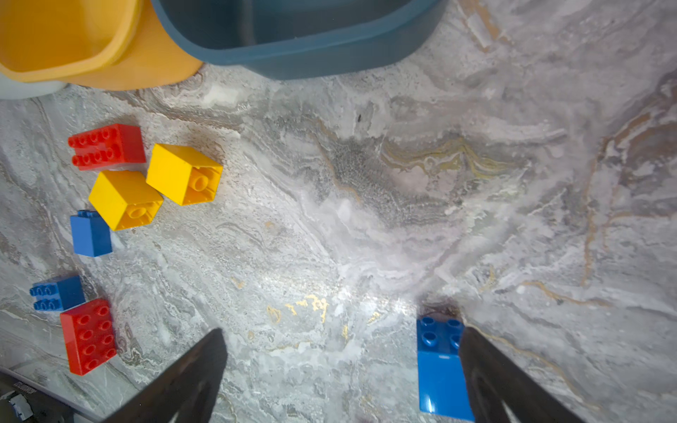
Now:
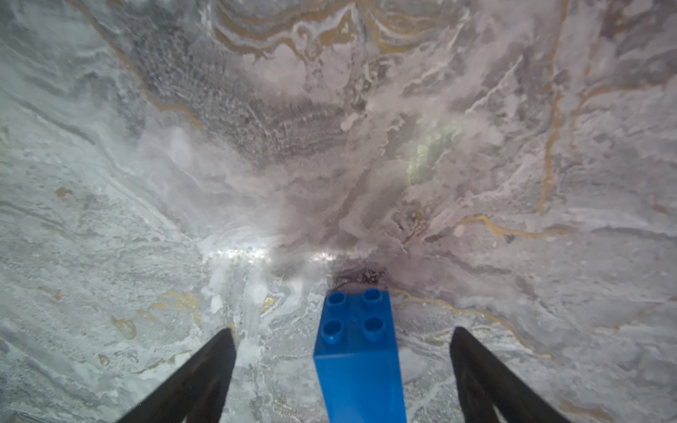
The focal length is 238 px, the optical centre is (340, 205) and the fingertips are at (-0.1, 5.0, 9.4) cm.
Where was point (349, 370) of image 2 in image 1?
[439, 366]
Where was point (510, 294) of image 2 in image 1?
[561, 345]
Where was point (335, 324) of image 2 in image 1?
[431, 335]
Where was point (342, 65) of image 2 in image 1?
[450, 180]
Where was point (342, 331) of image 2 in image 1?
[436, 339]
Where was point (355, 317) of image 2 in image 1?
[442, 334]
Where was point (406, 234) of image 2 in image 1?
[481, 285]
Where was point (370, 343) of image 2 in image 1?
[455, 350]
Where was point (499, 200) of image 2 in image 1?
[551, 273]
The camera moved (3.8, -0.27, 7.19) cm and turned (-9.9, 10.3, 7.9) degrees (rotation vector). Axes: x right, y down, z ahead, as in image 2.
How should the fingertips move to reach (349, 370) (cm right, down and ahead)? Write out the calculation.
Same point in image 1: (439, 366)
Lens distortion: small
With the camera's turn undone = (439, 366) rotated by (9.9, -10.3, -7.9) degrees = (401, 295)
Parallax in y = 295 − 370 = -75 px
Pixels from centre = 295 − 205 = 90 px
Depth = (focal length × move down − pixels from centre × move ahead) / parallax = (238 × (-0.27) − 90 × 7.19) / (-75) = (-64.26 − 647.1) / (-75) = -711.36 / (-75) = 9.5 cm
Right of the camera ≈ 0.4 cm
Down from the camera ≈ 6.2 cm
Offset = (right, down, depth) − fingertips = (0.4, 6.2, 9.5) − (-0.1, 5.0, 9.4) = (0.5, 1.2, 0.1) cm
Would the fingertips close on that exact spot? maybe
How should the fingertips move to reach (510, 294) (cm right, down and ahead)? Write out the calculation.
Same point in image 1: (561, 345)
Lens distortion: small, but non-square pixels can throw off triangulation
Depth ≈ 10.9 cm
Right of the camera ≈ 7.8 cm
Down from the camera ≈ 3.8 cm
Offset = (right, down, depth) − fingertips = (7.8, 3.8, 10.9) − (-0.1, 5.0, 9.4) = (7.9, -1.2, 1.5) cm
Would the fingertips close on that exact spot? no
